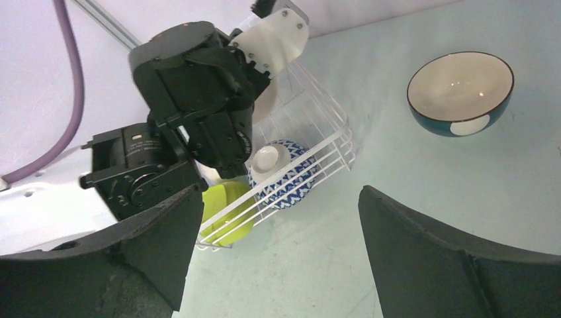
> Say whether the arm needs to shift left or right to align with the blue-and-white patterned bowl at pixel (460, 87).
Right
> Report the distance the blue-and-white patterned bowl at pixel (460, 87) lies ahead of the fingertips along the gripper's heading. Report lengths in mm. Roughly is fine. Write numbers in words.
Two hundred thirty-six millimetres
